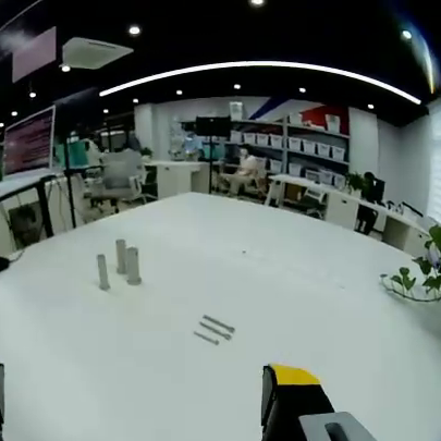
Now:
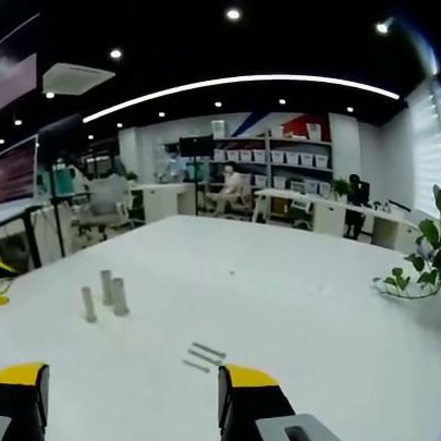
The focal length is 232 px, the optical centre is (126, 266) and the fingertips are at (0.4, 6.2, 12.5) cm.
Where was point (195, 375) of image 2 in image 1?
[205, 347]
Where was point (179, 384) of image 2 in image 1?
[189, 355]
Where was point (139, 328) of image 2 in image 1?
[152, 297]
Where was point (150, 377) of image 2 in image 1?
[162, 346]
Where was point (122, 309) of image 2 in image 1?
[135, 278]
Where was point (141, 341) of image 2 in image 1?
[153, 310]
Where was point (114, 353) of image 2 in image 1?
[127, 320]
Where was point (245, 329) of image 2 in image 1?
[255, 307]
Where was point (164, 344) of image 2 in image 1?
[176, 315]
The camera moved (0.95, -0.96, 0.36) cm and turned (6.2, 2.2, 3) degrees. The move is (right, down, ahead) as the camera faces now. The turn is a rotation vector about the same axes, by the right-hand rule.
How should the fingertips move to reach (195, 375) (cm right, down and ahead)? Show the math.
Match in image 1: (205, 347)
Lens distortion: too large to triangulate
Depth ≈ 25.2 cm
Right of the camera ≈ 8.4 cm
Down from the camera ≈ 13.3 cm
Offset = (right, down, depth) - fingertips = (8.4, 13.3, 25.2) - (0.4, 6.2, 12.5) = (8.0, 7.1, 12.7) cm
Would the fingertips close on that exact spot? no
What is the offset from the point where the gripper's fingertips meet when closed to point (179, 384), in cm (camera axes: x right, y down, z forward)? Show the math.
Match in image 1: (189, 355)
Lens distortion: too large to triangulate
Depth ≈ 24.3 cm
Right of the camera ≈ 6.2 cm
Down from the camera ≈ 14.0 cm
Offset = (right, down, depth) - fingertips = (6.2, 14.0, 24.3) - (0.4, 6.2, 12.5) = (5.8, 7.8, 11.8) cm
Would the fingertips close on that exact spot? no
